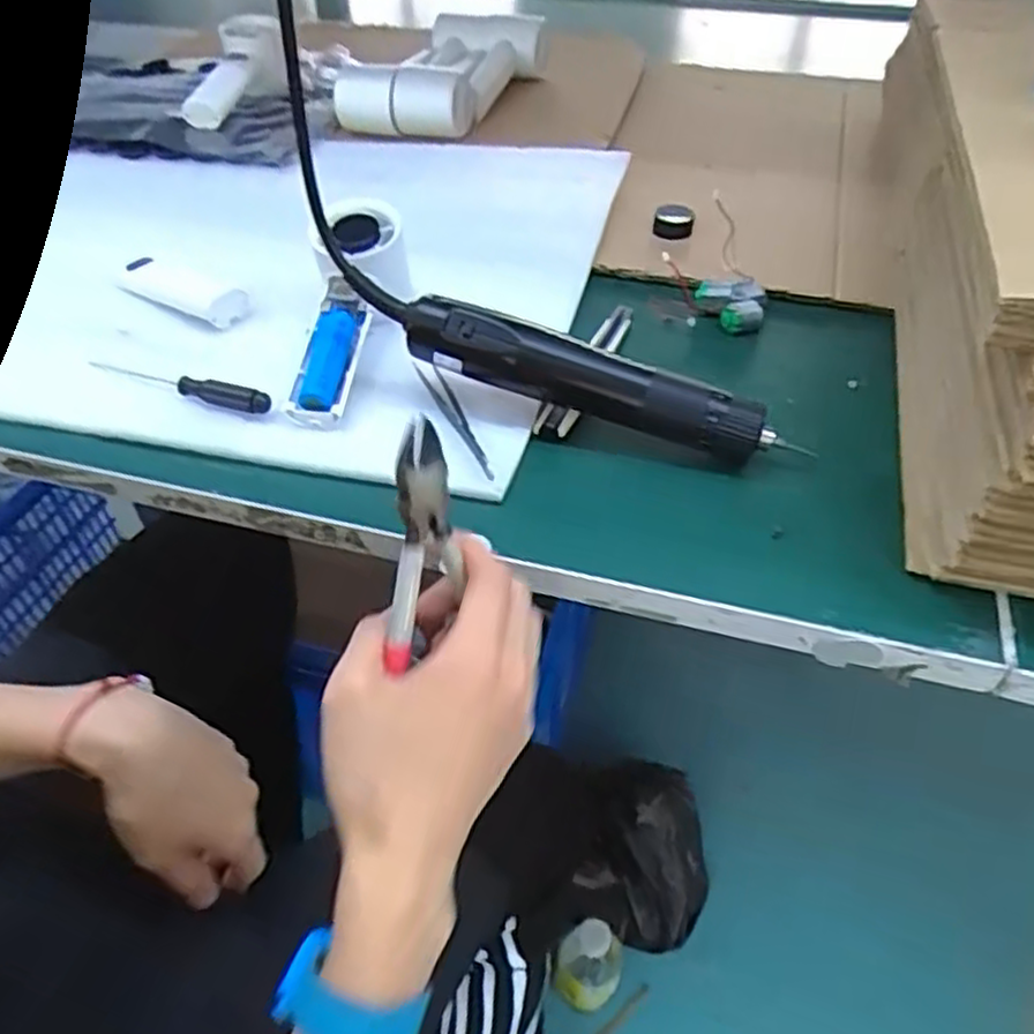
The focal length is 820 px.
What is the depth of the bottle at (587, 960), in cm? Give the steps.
Opposite edges: (587, 919), (587, 1013)
Physical size ≈ 9.7 cm
Size in the image = 1013 − 919 = 94 px
Distance from the camera = focal length × physical size / size in the image = 820 × 9.7 / 94 = 84.6 cm
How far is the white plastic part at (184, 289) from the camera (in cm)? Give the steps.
Opposite edges: (124, 268), (246, 315)
Physical size ≈ 9.0 cm
Size in the image = √((246 − 124)² + (315 − 268)²) = 131 px
Distance from the camera = focal length × physical size / size in the image = 820 × 9.0 / 131 = 56.3 cm
